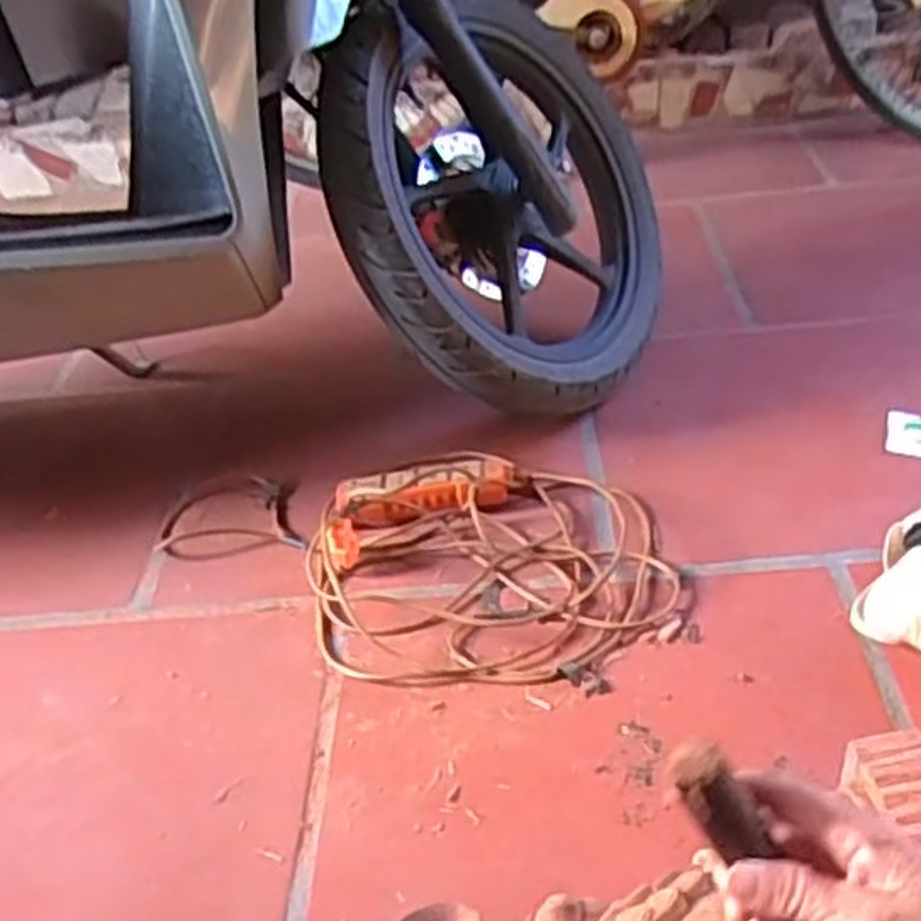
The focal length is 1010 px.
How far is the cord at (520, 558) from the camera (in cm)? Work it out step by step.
Edge pixels: (309, 589), (689, 579)
Actual span ≈ 40.1 cm
Apparent span = √((689 − 309)² + (589 − 579)²) = 380 px
Distance = focal length × actual span / apparent span = 1010 × 40.1 / 380 = 106.6 cm
